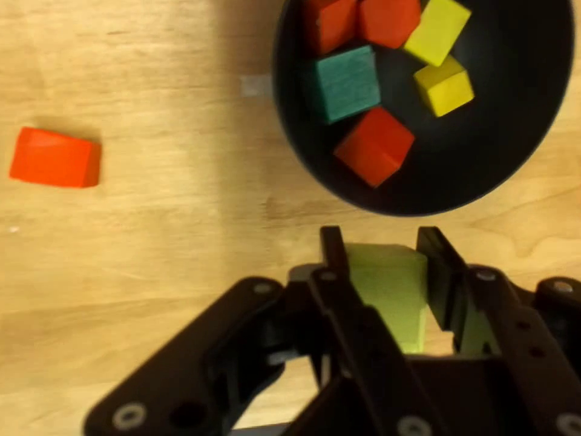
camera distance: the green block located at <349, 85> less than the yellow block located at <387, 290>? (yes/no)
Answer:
no
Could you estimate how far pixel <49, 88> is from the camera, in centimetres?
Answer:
28.5 centimetres
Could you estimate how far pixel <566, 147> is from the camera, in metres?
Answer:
0.338 metres
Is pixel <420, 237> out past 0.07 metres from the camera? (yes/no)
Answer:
yes
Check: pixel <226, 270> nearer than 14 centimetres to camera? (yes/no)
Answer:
no
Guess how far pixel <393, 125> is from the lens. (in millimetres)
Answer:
285 millimetres
